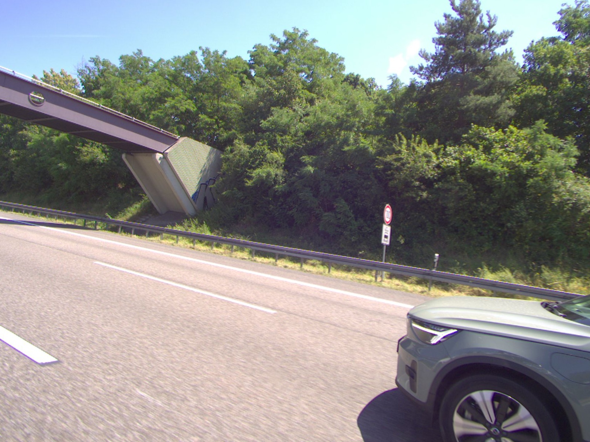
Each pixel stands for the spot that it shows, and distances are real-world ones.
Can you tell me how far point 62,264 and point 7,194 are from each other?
4295cm

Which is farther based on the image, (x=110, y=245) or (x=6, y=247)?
(x=110, y=245)

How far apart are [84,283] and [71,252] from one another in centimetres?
510

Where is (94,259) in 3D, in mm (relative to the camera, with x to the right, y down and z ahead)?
(-5792, 1065, 10653)

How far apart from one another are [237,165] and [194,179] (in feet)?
11.4

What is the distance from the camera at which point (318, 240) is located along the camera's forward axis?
19643 mm

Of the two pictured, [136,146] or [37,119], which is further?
[136,146]

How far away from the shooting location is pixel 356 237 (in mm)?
17327

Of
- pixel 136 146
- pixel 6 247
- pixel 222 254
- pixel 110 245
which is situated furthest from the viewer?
pixel 136 146

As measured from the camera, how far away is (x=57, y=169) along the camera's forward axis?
117 ft

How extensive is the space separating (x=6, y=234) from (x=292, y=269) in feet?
36.6

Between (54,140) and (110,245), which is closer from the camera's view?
(110,245)

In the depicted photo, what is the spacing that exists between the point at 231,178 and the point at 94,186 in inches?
609

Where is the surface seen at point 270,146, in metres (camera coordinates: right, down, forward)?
(-1.60, -4.79, 24.53)

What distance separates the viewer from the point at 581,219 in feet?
49.5

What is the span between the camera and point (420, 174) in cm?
2031

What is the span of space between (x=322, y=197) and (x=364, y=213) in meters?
2.53

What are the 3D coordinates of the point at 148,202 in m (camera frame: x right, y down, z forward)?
(-11.49, -1.41, 28.95)

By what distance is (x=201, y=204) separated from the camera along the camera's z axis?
87.1 feet

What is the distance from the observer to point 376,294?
422 inches

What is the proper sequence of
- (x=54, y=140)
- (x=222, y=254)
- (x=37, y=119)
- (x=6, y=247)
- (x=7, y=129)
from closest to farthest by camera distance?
1. (x=6, y=247)
2. (x=222, y=254)
3. (x=37, y=119)
4. (x=54, y=140)
5. (x=7, y=129)

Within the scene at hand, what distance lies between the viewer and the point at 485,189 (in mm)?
16028

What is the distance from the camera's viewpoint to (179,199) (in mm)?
25465
